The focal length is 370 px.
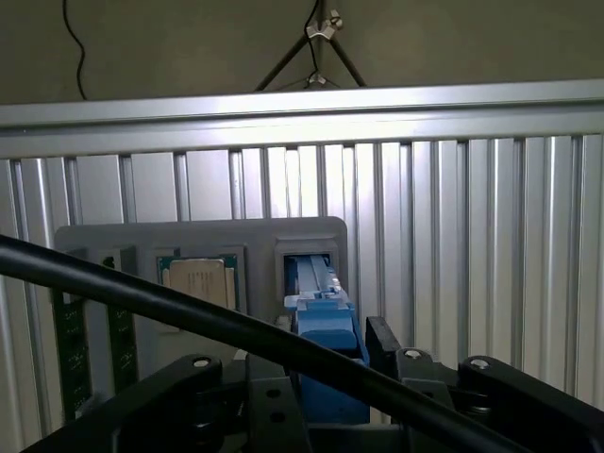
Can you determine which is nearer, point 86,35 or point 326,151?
point 326,151

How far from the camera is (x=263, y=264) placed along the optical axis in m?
0.26

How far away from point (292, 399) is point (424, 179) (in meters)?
0.21

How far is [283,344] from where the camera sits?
7.8 centimetres

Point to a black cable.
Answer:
[189,316]

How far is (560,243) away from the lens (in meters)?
0.27

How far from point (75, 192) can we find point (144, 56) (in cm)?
98.8

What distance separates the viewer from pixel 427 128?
0.26 meters

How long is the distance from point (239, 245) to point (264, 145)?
0.237 ft

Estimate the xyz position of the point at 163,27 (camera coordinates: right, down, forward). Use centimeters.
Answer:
(-40.2, -59.2, 107.2)

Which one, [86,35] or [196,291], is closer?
[196,291]

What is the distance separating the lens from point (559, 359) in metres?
0.27

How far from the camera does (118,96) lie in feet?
3.55

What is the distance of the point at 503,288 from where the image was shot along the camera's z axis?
26.8 cm

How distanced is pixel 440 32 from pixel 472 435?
1.24 m

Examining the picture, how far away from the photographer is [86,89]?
42.51 inches

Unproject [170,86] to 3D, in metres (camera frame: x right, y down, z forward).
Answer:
(-0.384, -0.422, 1.078)

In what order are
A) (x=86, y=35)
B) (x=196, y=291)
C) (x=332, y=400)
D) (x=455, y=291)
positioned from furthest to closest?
1. (x=86, y=35)
2. (x=455, y=291)
3. (x=196, y=291)
4. (x=332, y=400)
